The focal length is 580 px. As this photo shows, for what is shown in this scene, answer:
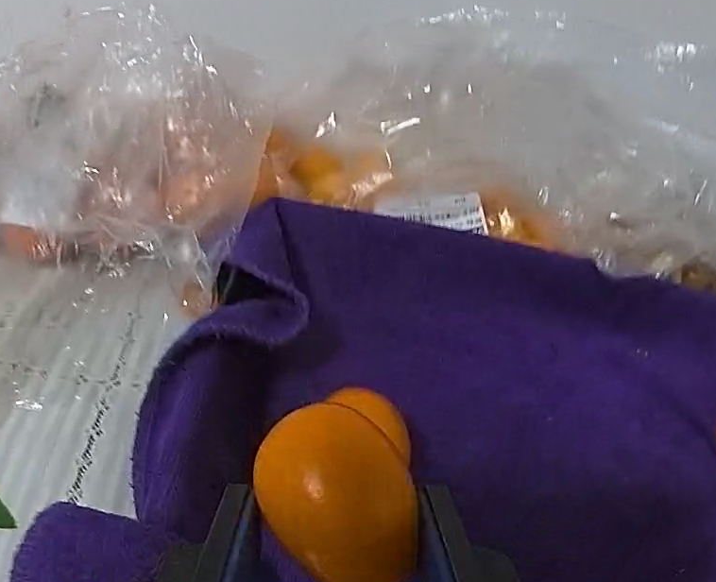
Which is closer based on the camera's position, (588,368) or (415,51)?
(588,368)

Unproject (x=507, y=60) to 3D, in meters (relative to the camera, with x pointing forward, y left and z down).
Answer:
(0.322, -0.090, -0.139)

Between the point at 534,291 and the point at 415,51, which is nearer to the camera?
the point at 534,291

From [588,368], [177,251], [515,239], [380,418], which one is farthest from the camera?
[515,239]

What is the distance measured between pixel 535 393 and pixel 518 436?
0.097ft

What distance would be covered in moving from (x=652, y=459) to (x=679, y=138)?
0.211 m

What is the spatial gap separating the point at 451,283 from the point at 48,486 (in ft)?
0.644

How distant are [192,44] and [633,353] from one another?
281mm

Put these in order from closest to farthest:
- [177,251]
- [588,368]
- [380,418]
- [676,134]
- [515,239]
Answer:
[380,418]
[177,251]
[588,368]
[515,239]
[676,134]

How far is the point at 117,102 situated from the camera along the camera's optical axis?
25.4 cm

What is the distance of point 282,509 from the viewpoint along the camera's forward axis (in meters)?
0.102

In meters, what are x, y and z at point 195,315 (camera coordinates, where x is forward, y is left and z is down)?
(0.248, 0.071, 0.010)

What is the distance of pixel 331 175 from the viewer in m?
0.288

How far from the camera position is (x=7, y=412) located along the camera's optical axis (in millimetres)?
187

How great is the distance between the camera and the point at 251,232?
24.7 centimetres

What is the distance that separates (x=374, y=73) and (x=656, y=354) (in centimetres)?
22.3

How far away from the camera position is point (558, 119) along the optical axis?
0.327 m

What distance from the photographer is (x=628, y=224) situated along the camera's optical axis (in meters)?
0.302

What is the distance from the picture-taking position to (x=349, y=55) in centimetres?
33.0

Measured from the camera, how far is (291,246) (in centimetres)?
26.5

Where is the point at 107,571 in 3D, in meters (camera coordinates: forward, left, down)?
(0.113, 0.057, 0.063)

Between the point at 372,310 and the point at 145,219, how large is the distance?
0.363ft

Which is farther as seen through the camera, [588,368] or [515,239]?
[515,239]
